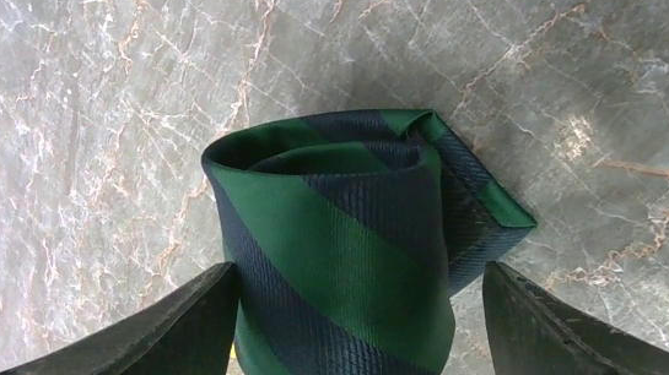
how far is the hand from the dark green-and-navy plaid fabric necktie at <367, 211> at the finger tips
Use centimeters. Something like 3.1 cm.
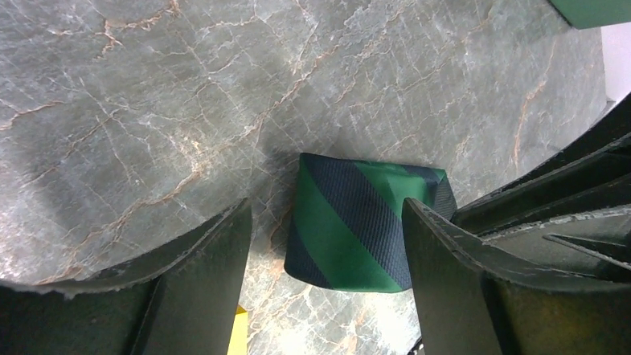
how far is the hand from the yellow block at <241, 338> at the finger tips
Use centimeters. Something like 8.1 cm.
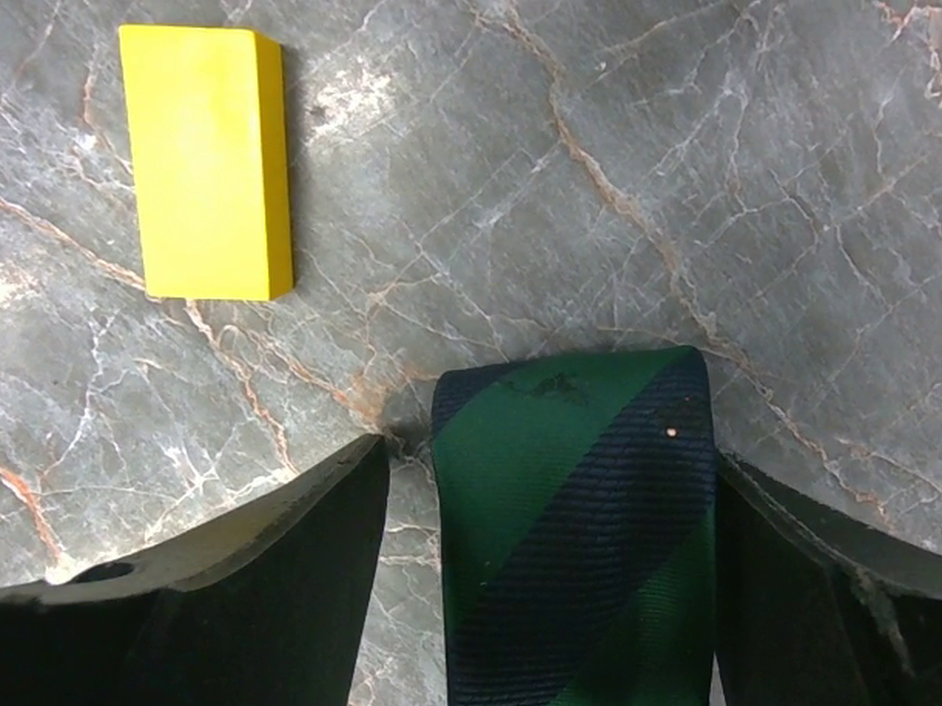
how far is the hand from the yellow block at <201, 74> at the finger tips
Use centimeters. Something like 9.8 cm.
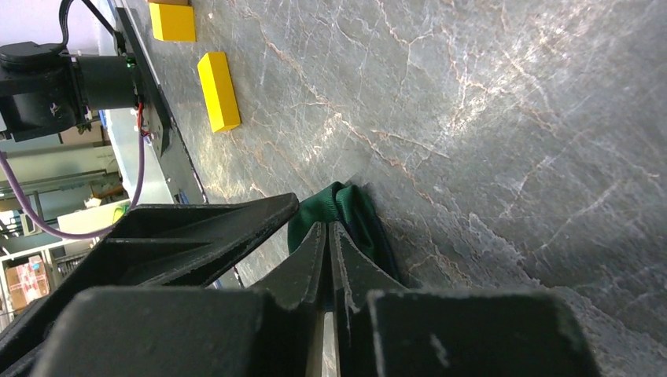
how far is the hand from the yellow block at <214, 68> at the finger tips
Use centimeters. Something like 14.6 cm.
